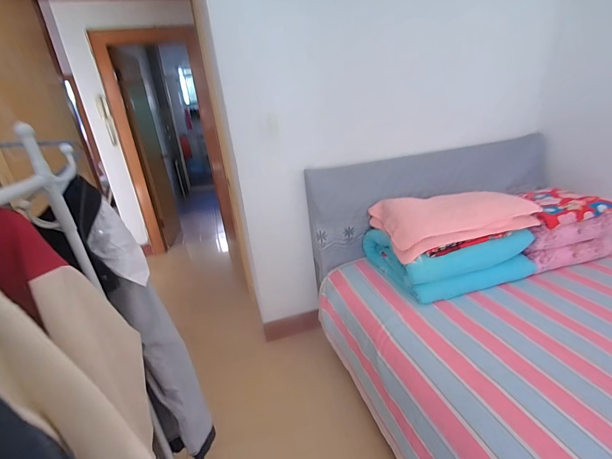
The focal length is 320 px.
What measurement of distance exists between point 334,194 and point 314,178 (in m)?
0.15

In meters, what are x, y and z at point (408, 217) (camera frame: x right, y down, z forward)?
(0.475, -0.056, 1.470)

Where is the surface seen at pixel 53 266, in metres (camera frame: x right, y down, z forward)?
(-0.440, 0.064, 0.554)

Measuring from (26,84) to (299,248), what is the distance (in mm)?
1423

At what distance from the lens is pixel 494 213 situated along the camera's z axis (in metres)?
1.47

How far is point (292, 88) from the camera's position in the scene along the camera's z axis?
160.3cm

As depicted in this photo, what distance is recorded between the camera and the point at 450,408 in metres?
0.97

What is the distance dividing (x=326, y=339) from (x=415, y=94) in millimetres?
1463

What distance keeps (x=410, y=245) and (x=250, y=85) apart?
1096 millimetres

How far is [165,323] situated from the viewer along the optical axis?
876 millimetres

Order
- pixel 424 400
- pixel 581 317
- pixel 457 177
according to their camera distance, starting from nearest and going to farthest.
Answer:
1. pixel 424 400
2. pixel 581 317
3. pixel 457 177

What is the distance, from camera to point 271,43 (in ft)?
4.92

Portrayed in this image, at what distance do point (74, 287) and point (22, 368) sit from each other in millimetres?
135

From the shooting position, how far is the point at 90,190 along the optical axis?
0.73 metres

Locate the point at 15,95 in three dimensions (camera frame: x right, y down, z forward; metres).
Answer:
(-1.031, -0.475, 1.126)

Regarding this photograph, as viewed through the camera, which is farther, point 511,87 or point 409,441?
point 511,87

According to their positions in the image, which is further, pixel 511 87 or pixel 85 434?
pixel 511 87

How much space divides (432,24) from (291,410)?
2.03 metres

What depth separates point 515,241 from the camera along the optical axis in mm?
1520

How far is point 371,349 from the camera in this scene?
132.1 cm

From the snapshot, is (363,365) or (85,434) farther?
(363,365)

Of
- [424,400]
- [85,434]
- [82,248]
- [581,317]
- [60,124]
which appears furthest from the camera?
[60,124]

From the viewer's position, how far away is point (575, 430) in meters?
0.84
